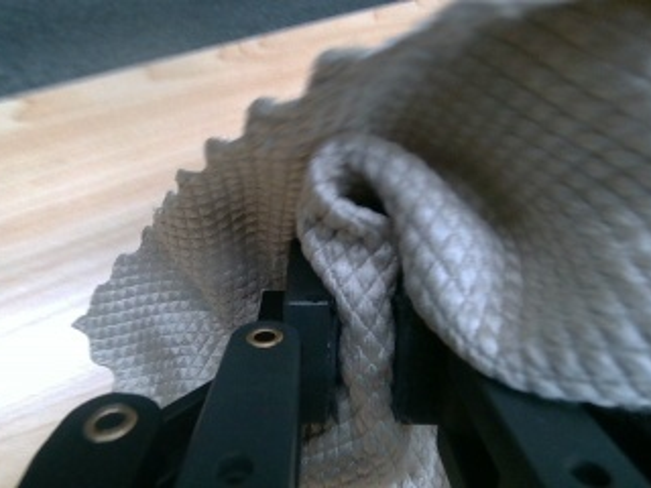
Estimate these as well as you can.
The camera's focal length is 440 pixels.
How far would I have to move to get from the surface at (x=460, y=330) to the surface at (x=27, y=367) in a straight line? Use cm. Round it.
About 19 cm apart.
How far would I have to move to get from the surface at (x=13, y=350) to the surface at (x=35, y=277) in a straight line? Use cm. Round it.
About 3 cm apart.
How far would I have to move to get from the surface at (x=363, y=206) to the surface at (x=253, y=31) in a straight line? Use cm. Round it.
About 120 cm apart.
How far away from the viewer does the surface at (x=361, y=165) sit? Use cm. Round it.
Close to 8 cm.
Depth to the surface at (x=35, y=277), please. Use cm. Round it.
Roughly 20 cm.
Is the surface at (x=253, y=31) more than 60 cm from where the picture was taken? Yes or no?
yes
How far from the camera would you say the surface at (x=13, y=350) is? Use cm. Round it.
The depth is 18 cm.
